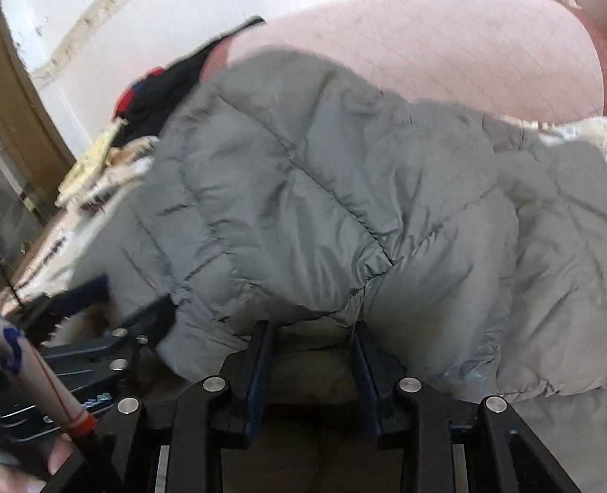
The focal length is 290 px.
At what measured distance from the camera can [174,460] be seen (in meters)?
0.05

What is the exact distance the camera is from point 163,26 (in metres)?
0.57

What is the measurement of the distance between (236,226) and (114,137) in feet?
2.39

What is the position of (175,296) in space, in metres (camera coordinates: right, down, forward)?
(-0.073, 0.028, 0.152)

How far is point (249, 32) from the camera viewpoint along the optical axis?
42.1cm

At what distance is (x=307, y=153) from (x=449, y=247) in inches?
3.04

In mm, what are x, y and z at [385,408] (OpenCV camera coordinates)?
(22, 44, 68)

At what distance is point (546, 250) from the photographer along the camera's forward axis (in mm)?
109

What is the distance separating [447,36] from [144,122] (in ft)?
2.10

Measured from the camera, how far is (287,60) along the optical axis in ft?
0.53

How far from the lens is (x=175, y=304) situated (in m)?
0.15

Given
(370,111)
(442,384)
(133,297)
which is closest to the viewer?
(442,384)

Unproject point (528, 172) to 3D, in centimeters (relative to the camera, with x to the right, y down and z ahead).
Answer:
(14.5, -4.9, 14.3)

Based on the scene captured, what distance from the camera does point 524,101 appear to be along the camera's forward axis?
0.29m

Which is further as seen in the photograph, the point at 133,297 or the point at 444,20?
the point at 444,20

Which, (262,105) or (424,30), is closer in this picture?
(262,105)

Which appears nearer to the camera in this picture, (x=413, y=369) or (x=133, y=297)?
(x=413, y=369)

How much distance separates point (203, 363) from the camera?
0.424ft

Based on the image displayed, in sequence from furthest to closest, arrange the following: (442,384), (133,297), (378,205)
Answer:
(133,297) → (378,205) → (442,384)

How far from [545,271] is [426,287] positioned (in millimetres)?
70

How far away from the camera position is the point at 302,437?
116mm

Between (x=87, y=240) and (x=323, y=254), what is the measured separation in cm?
50.1

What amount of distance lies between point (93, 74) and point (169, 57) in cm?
37.4
